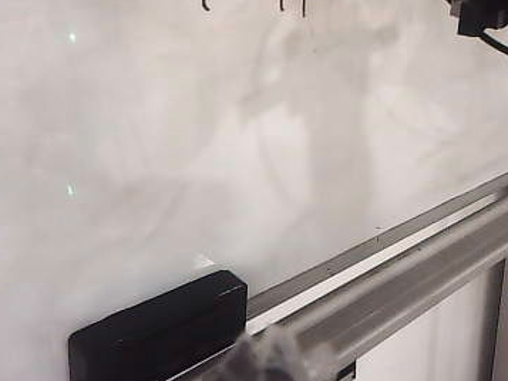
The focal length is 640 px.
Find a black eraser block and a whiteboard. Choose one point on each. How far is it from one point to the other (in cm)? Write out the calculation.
Black eraser block: at (131, 350), depth ≈ 41.3 cm
Whiteboard: at (78, 137), depth ≈ 37.7 cm
Difference across the image ≈ 13.9 cm
Depth difference = 41.3 − 37.7 = 3.6 cm
Total distance = √(difference across the image² + depth difference²) = √(13.9² + 3.6²) = 14.4 cm
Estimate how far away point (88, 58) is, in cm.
36.9
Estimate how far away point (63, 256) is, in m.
0.391
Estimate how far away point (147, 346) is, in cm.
42.1
